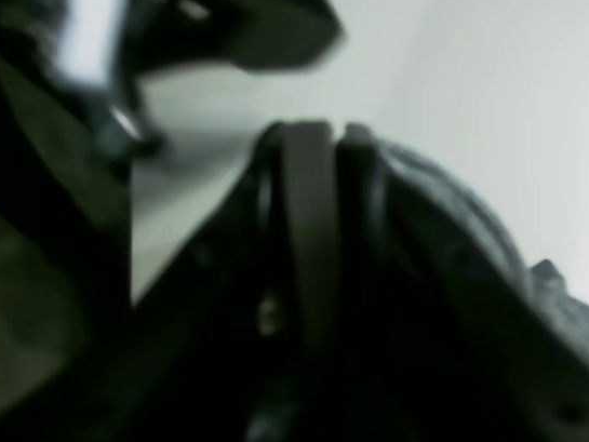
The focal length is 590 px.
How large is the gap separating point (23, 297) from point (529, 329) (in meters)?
1.243

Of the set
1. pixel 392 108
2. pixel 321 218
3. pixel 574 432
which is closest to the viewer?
pixel 574 432

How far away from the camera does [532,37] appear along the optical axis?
24.3 centimetres

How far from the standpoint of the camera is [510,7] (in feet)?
0.829

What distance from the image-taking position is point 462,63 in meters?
0.245

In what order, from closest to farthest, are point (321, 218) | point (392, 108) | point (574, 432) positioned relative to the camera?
point (574, 432) → point (321, 218) → point (392, 108)

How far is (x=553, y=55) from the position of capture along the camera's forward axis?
0.236 m

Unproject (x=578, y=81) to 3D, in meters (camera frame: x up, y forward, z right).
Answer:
(0.056, 0.228, 0.114)

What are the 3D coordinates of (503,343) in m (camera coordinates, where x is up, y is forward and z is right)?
(-0.014, 0.065, 0.023)

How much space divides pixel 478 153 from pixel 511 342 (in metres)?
0.171

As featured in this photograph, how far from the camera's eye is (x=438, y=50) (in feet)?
0.823

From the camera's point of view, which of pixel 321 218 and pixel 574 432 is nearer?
pixel 574 432

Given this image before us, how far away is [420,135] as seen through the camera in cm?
23.5

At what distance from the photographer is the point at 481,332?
6.7cm

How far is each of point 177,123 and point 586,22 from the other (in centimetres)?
18.1

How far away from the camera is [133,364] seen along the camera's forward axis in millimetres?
65

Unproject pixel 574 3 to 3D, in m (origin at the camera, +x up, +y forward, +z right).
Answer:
(0.094, 0.245, 0.121)

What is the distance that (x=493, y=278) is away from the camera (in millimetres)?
77

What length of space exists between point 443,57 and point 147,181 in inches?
5.40

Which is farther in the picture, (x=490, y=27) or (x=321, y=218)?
(x=490, y=27)

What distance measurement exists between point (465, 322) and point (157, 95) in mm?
236

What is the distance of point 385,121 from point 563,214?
0.258ft
